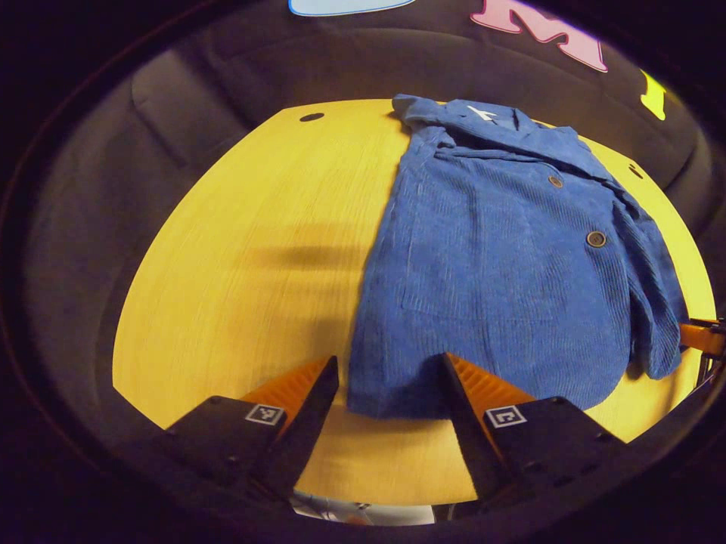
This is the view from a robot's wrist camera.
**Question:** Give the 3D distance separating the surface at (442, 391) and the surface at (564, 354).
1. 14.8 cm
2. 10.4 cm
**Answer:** 2

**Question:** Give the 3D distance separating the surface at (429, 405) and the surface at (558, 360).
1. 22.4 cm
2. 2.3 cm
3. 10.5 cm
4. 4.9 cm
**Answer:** 3

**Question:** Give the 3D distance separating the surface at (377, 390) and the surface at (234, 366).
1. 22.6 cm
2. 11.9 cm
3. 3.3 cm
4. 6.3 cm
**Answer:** 2

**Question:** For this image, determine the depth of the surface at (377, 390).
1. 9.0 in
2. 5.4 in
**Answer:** 2

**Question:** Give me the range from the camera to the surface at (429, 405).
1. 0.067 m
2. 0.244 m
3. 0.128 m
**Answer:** 3

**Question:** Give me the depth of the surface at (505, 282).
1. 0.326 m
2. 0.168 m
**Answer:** 2

